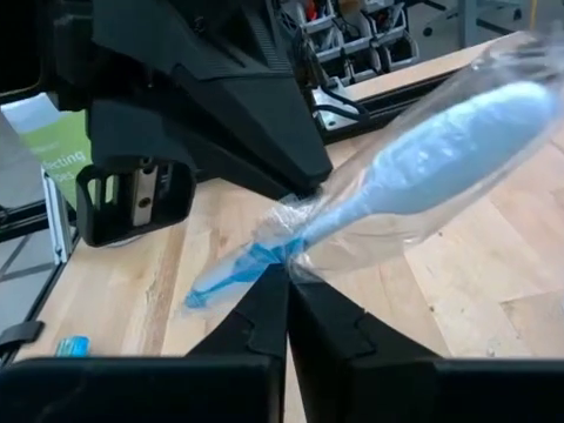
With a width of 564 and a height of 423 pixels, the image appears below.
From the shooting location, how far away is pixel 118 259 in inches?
18.61

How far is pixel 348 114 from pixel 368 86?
0.404ft

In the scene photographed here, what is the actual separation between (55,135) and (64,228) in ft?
0.58

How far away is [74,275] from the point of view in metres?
0.47

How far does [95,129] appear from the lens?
0.413 feet

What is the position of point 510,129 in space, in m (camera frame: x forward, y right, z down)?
(0.101, 0.057, -0.021)

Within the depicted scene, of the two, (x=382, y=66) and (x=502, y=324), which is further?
(x=382, y=66)

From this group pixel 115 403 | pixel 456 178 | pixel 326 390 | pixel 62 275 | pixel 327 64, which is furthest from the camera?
pixel 327 64

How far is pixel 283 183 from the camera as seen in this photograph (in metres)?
0.10

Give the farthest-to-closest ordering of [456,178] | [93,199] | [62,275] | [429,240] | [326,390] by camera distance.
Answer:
[62,275]
[429,240]
[93,199]
[456,178]
[326,390]

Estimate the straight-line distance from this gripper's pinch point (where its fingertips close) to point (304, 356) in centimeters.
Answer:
3.0

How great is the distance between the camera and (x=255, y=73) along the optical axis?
10.7 centimetres

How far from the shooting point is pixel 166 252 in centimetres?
45.7

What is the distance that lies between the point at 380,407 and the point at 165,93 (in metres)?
0.11

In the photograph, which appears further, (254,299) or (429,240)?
(429,240)

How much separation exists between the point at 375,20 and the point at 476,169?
2.12m

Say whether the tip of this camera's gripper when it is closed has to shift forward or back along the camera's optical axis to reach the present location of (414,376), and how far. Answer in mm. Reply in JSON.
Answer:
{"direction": "back", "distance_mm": 69}

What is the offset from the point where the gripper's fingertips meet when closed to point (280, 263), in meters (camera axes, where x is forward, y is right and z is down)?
(-0.007, -0.001, -0.005)

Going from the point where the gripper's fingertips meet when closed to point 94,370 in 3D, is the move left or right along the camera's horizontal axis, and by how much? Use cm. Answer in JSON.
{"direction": "left", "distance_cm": 1.7}

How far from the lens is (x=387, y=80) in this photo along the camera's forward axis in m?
0.64

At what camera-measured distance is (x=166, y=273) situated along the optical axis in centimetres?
42.6

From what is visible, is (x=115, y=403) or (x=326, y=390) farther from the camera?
(x=326, y=390)

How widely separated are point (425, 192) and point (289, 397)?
227 mm

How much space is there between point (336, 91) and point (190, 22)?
0.54 metres

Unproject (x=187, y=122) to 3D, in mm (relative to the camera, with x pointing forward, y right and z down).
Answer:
(115, -29, -27)

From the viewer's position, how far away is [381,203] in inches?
3.96

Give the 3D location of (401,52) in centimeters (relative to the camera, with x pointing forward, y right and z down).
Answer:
(202.7, 61.1, -82.5)
